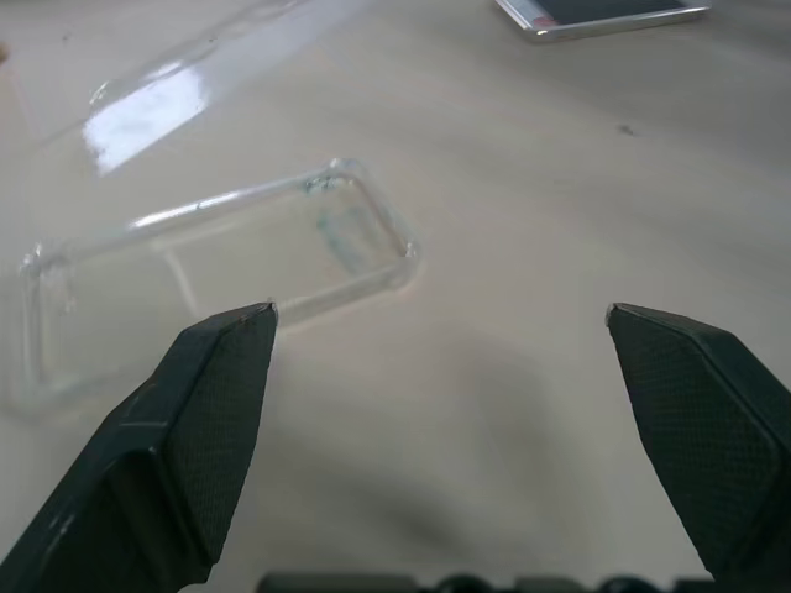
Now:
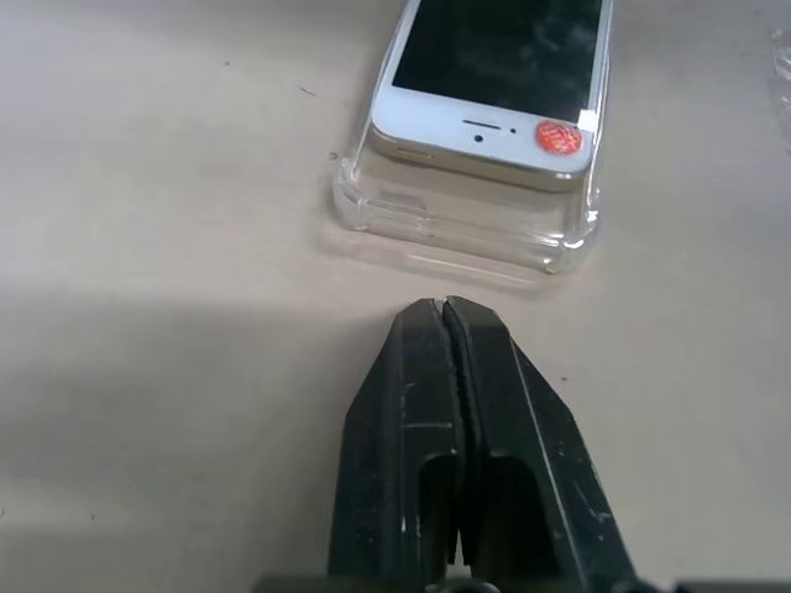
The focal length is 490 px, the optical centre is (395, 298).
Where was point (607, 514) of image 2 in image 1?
on the gripper
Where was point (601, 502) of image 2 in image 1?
on the gripper
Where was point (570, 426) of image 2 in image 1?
on the gripper
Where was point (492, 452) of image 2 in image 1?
on the gripper
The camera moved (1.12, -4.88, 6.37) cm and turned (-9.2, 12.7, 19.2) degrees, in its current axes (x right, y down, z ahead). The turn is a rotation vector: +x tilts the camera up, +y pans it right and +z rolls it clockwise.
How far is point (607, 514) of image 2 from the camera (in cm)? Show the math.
In image 1: it moves with the camera, so can't triangulate
Depth by eye ≈ 5.5 cm
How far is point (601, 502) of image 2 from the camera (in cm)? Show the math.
In image 1: it moves with the camera, so can't triangulate
Depth by eye ≈ 5.6 cm
